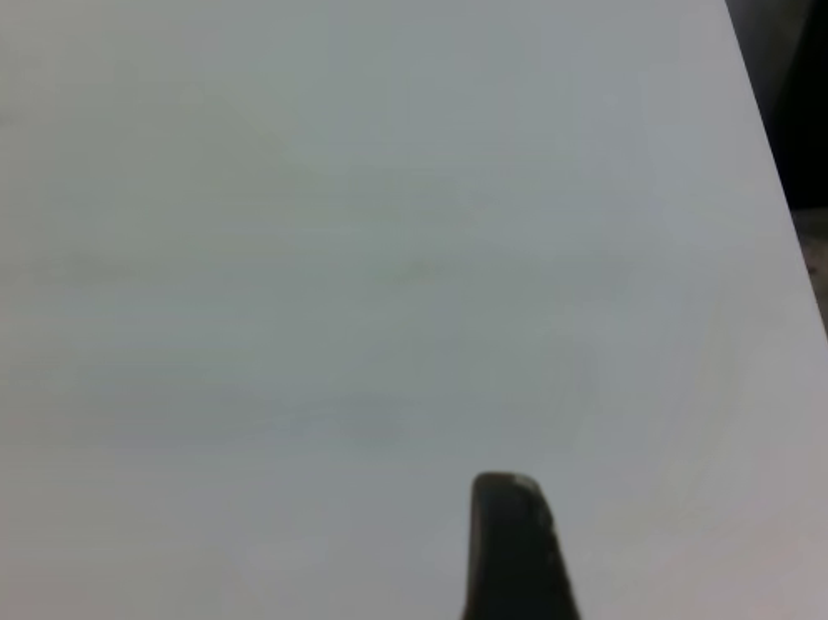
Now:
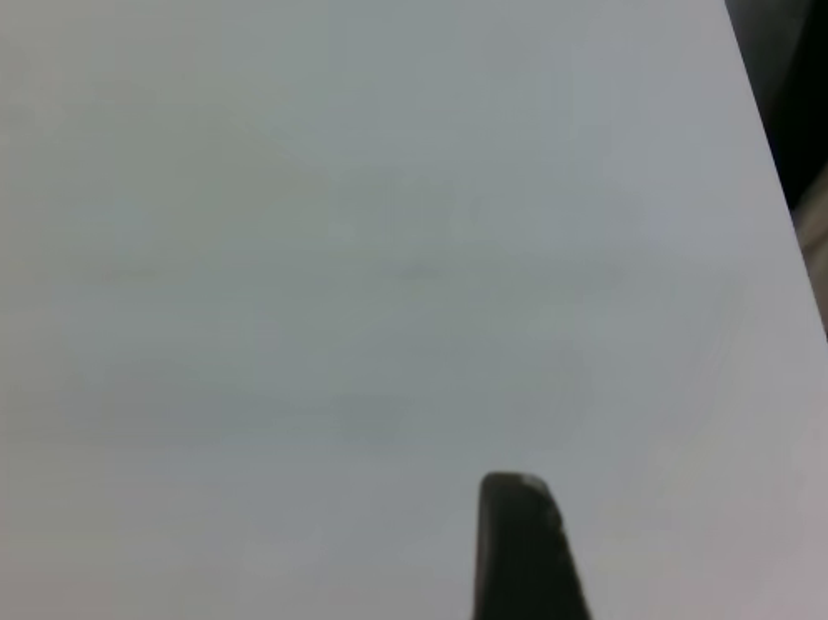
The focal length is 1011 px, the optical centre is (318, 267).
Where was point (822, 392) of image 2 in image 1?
[823, 394]
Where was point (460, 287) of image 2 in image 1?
[462, 288]
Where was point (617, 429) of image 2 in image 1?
[618, 431]
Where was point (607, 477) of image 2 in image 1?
[608, 479]
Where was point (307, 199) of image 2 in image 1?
[308, 200]
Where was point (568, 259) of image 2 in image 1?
[570, 260]
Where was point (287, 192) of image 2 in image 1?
[288, 193]
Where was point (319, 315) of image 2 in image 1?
[320, 317]
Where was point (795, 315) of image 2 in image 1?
[796, 318]
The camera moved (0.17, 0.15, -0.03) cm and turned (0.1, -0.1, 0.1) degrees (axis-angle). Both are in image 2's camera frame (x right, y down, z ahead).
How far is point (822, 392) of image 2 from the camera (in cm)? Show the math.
Same point in image 1: (823, 394)
Lens distortion: small
Corrected for the turn = (823, 394) rotated by (-0.1, 0.1, -0.1) degrees = (826, 395)
Shift in x = 826 − 822 = 4 px, too small to triangulate
Depth ≈ 51.5 cm
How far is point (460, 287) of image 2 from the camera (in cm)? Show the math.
Same point in image 1: (462, 288)
Lens distortion: small
Corrected for the turn = (462, 288) rotated by (-0.1, 0.1, -0.1) degrees = (464, 290)
Shift in x = 464 − 460 = 4 px, too small to triangulate
Depth ≈ 54.3 cm
